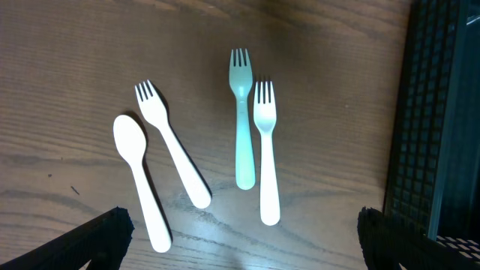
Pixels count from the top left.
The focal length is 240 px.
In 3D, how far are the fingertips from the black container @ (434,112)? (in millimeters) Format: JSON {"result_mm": 222}
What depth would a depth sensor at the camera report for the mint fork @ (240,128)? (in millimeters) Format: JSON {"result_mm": 279}
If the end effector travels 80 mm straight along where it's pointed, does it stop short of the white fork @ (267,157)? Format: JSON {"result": true}
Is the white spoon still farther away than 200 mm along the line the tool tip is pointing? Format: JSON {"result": false}
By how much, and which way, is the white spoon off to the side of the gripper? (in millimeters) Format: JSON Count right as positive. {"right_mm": -117}
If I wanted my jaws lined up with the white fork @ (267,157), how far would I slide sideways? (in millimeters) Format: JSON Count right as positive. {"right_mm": 29}
